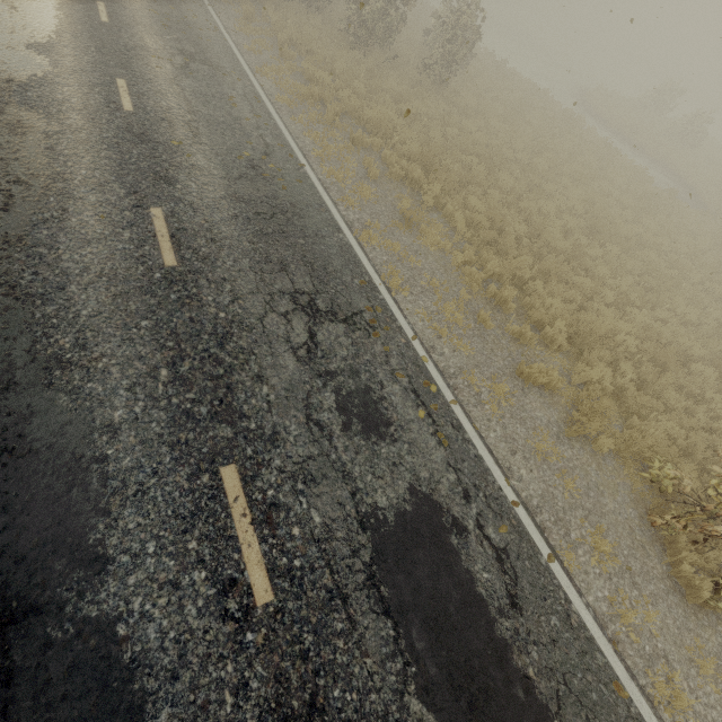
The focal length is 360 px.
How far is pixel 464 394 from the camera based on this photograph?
6410 millimetres

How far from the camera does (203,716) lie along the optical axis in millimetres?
3092

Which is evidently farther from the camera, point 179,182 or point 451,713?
point 179,182

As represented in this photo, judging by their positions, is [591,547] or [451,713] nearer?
[451,713]

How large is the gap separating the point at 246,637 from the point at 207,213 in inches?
260

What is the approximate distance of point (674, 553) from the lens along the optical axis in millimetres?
5676

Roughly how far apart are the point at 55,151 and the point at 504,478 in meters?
9.62

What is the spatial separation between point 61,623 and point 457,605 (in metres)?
3.94

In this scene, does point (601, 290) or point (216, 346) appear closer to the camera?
point (216, 346)

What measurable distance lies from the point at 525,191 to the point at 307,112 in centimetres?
766

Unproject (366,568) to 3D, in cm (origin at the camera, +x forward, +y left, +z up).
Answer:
(412, -6, -237)

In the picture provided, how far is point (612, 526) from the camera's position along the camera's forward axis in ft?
18.9

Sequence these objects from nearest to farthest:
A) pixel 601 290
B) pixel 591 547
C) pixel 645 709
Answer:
pixel 645 709 → pixel 591 547 → pixel 601 290

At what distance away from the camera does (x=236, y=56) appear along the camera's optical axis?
11711 mm

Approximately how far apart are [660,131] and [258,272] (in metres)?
33.3

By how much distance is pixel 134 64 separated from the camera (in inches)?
363

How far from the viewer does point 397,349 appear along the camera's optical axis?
6.35 meters

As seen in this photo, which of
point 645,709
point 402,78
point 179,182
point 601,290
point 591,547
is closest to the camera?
point 645,709

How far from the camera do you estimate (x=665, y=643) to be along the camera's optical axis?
16.2 feet

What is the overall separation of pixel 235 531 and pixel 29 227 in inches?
218

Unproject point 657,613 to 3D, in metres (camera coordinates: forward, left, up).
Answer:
(5.10, -4.18, -3.56)

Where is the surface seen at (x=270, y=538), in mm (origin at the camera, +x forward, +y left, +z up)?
(4000, 1006, -1969)
